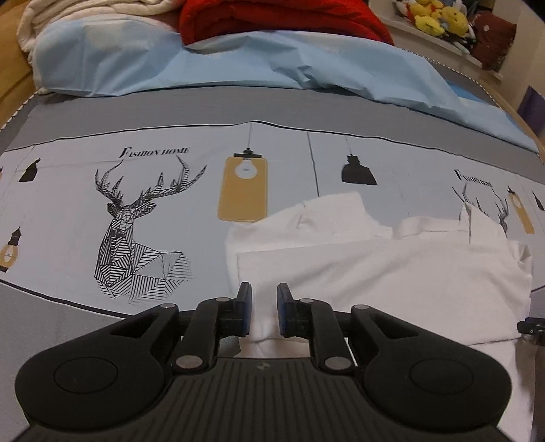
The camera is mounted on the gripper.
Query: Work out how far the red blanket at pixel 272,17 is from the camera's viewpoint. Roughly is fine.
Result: 0.44 m.
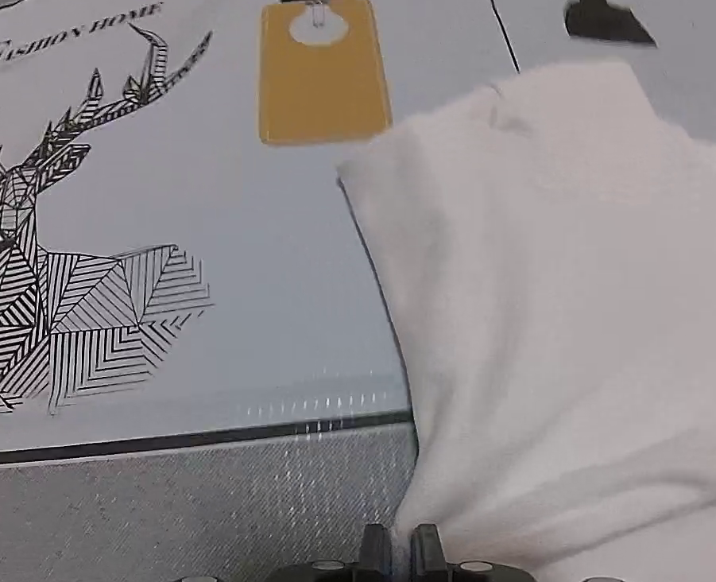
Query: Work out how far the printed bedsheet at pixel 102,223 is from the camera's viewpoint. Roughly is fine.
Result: 0.25 m.
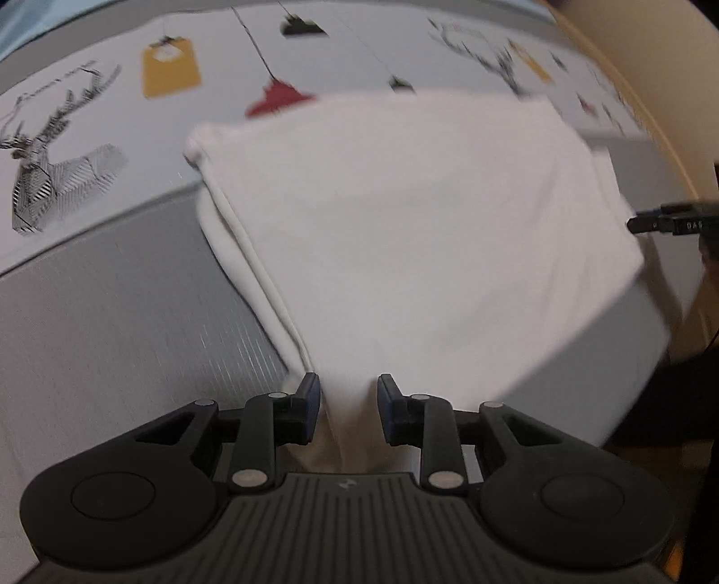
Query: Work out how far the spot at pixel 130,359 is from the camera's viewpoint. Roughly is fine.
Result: 0.17 m.
